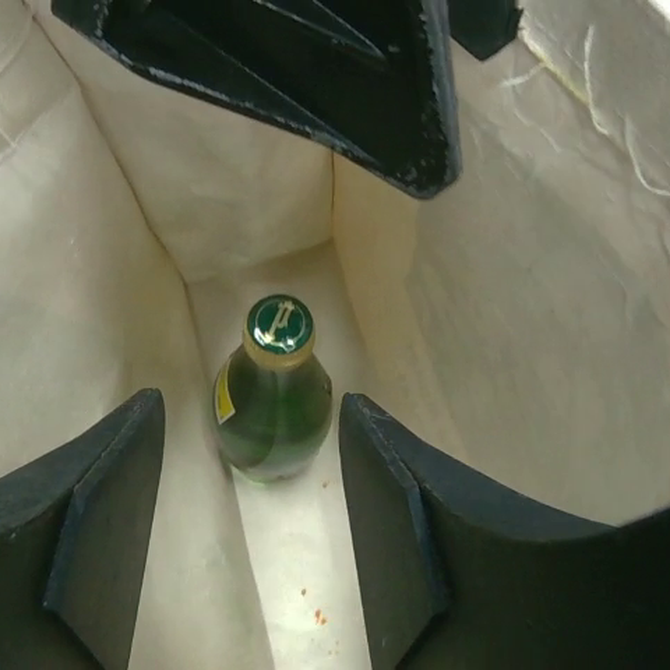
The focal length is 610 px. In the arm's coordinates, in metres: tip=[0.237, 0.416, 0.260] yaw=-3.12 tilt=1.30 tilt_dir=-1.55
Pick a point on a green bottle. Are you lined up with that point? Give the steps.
Green bottle: pixel (272, 390)
Spot straight below the gripper: (243, 529)
Gap right in the image ≈ 0.012 m
Gap up in the image ≈ 0.044 m
Image right, in the arm's axes = (cos(yaw), sin(yaw)) = (cos(-3.12), sin(-3.12)) = (-1.000, -0.022)
Image up, in the arm's axes = (-sin(yaw), cos(yaw)) = (0.022, -1.000)
Move = gap right · image right + gap up · image up = 0.012 · (-1.000, -0.022) + 0.044 · (0.022, -1.000) = (-0.011, -0.044) m
New position = tip + move = (0.237, 0.416) + (-0.011, -0.044) = (0.226, 0.372) m
Distance to move = √((-0.011)² + (-0.044)²) = 0.045 m
Lined up (within 0.02 m)? 0.045 ≥ 0.02, so no
